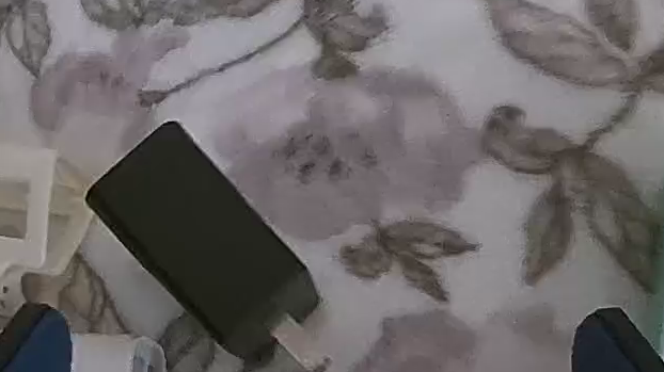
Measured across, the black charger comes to 26 mm.
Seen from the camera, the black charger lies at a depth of 148 mm.
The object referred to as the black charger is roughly 71 mm long.
